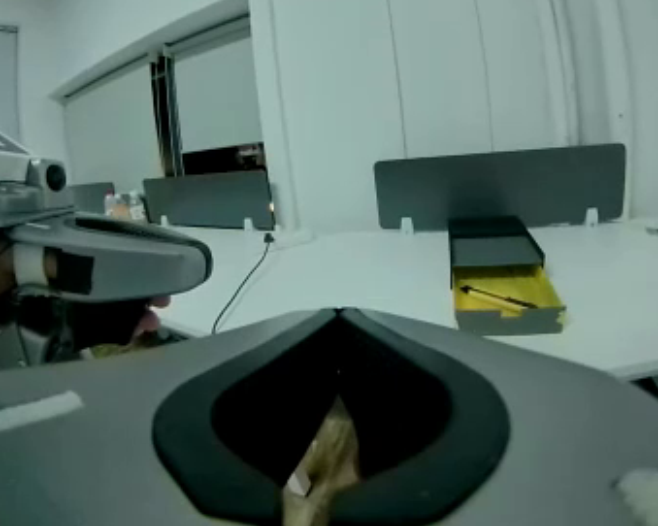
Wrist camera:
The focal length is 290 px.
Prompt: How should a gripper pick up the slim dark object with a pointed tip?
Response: Grip it gently around the middle of its shaft and lift it straight up.

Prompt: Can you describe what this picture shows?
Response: A gripper's view of a white desk with grey divider panels, an open container with a yellow interior, a black cable, and another gripper-like device at the left.

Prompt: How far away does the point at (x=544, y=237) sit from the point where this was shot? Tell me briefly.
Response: It's roughly 75.2 centimeters from the lens.

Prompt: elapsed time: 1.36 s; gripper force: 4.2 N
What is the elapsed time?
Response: The elapsed time is 1.36 s.

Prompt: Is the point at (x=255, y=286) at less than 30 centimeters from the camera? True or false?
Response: false

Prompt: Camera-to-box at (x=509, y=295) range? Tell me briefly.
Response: That's 57.3 centimeters.

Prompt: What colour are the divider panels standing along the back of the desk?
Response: Dark grey

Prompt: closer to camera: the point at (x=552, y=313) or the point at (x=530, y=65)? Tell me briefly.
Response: It's the point at (x=552, y=313).

